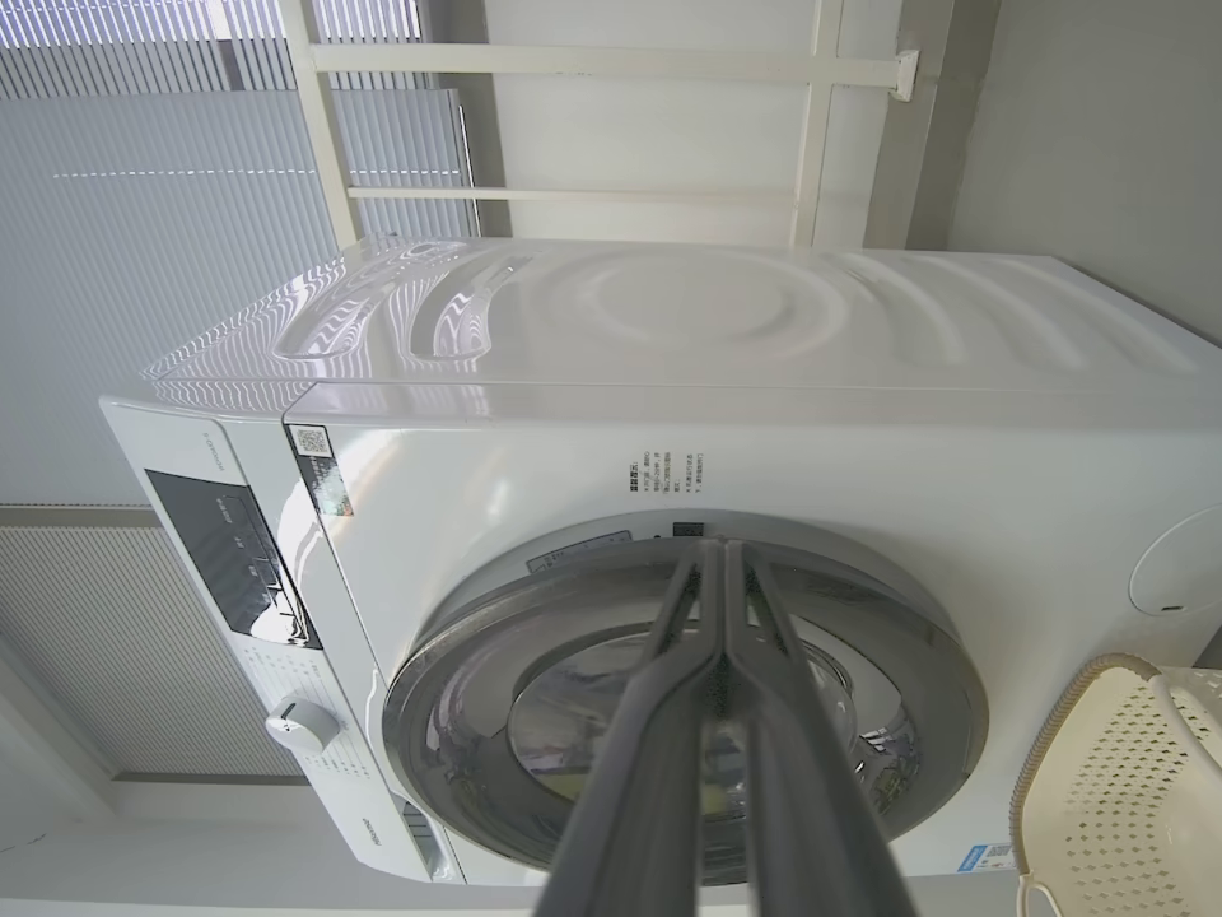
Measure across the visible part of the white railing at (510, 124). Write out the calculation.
Physical span: about 78.9 cm
Endpoints: (306, 124), (828, 124)
Span in the image = 828 - 306 = 522 px
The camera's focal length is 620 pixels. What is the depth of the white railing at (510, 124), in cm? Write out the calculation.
Depth = focal length * physical span / span in the image = 620 * 78.9 / 522 = 93.7 cm
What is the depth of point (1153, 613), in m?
0.456
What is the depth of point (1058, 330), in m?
0.495
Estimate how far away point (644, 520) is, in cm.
40.2
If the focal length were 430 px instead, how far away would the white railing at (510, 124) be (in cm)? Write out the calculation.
Depth = focal length * physical span / span in the image = 430 * 78.9 / 522 = 65.0 cm
